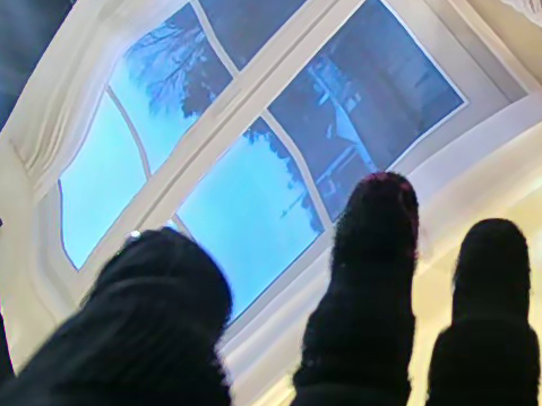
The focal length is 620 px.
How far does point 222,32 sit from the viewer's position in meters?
0.94

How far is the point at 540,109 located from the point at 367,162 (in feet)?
0.68

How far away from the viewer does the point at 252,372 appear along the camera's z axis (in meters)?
0.75

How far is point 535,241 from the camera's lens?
59.1cm

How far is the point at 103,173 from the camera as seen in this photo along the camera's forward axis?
1.03 meters

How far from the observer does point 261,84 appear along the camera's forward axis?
0.87 meters

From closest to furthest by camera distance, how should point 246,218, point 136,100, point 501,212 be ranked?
point 501,212 → point 246,218 → point 136,100

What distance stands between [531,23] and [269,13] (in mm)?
373

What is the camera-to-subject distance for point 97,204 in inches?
40.43

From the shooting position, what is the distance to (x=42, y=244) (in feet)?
3.57

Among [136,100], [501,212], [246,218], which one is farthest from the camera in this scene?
[136,100]

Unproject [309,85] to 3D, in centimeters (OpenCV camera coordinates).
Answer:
(5.3, -14.9, 81.2)

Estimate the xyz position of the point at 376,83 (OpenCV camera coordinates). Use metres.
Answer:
(0.127, -0.144, 0.745)

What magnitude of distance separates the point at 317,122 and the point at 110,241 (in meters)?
0.38

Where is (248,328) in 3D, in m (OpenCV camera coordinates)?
(-0.024, 0.151, 0.771)

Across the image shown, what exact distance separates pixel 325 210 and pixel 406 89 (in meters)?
0.17

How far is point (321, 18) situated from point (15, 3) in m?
3.41

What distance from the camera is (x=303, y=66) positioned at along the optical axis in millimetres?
826

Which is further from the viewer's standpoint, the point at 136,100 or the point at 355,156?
the point at 136,100

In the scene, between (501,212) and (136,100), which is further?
(136,100)

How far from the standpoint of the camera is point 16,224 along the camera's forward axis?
1.15 m

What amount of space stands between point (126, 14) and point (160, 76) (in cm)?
16.0
